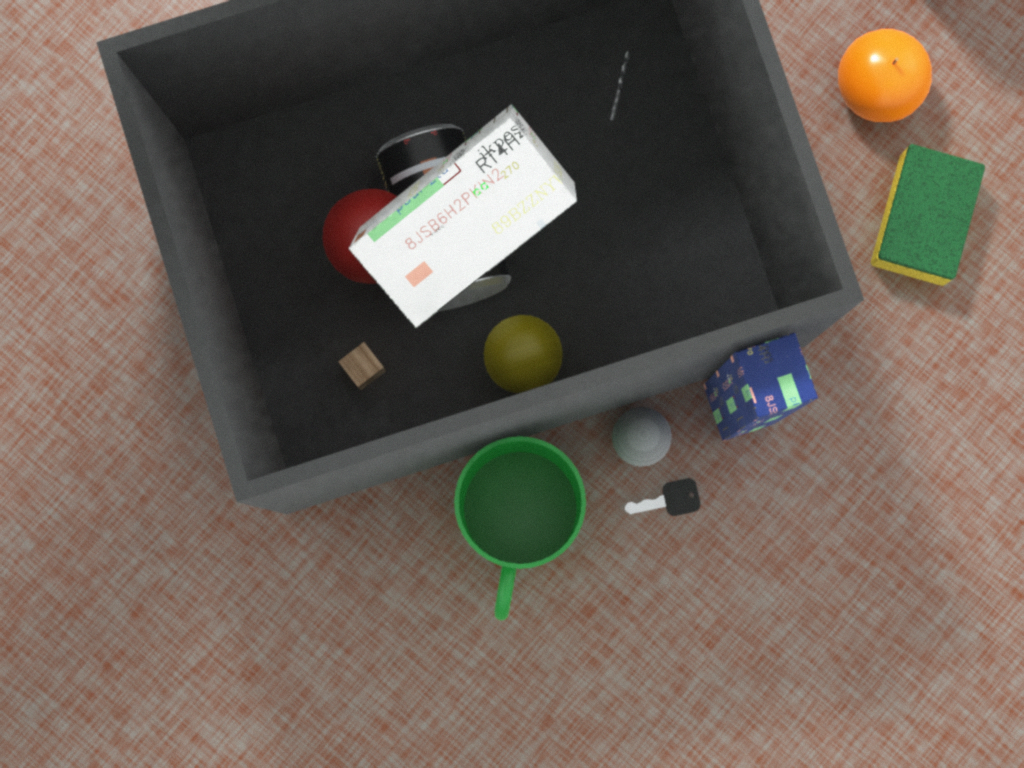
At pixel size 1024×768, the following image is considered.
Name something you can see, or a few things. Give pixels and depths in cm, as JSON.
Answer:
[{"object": "sponge", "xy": [928, 215], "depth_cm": 123.7}, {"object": "ball", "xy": [522, 354], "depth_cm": 120.0}]

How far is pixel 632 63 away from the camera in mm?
1281

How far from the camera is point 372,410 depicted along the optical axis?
1253 mm

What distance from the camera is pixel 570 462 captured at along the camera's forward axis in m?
1.14

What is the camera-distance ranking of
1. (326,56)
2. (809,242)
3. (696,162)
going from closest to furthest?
1. (809,242)
2. (326,56)
3. (696,162)

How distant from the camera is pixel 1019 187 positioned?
1.27 meters

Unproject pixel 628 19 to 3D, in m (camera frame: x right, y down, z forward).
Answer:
(0.088, -0.274, 1.285)

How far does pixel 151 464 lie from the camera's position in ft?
4.11

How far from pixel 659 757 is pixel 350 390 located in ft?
1.14

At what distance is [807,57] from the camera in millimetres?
1284

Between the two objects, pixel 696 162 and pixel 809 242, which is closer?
pixel 809 242

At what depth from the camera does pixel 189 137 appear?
1.27 meters

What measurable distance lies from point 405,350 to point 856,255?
34.1 cm

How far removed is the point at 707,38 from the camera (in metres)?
1.20

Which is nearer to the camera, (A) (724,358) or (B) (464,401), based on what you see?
(A) (724,358)

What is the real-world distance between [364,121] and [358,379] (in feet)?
0.65

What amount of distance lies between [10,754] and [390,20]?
0.59m

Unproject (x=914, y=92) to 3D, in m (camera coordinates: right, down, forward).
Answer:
(0.289, -0.209, 1.226)
